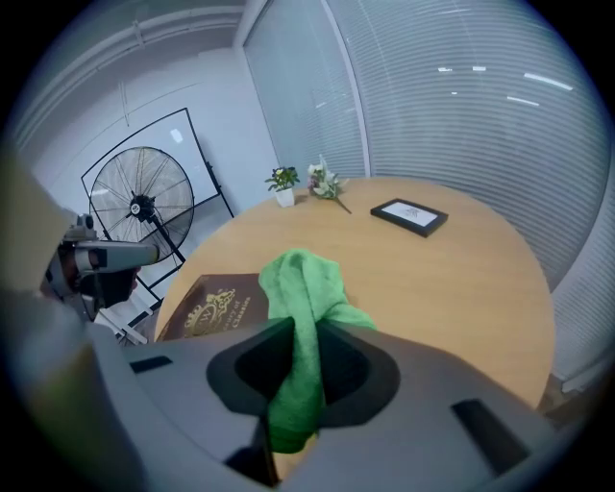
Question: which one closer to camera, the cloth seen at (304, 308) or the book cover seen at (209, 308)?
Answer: the cloth

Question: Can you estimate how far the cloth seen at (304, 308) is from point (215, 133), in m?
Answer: 1.789 m

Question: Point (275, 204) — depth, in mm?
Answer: 623 mm

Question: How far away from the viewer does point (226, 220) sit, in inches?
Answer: 57.3 in

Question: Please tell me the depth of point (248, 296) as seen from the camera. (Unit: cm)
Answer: 16.4 cm

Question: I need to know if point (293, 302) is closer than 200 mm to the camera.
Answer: yep

